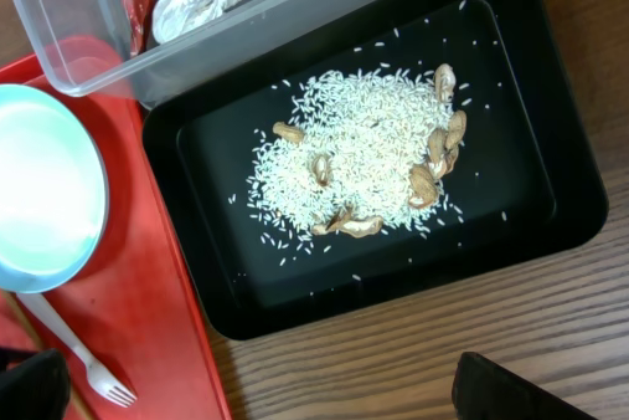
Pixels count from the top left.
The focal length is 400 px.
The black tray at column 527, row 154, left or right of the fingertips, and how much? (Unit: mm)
right by 182 millimetres

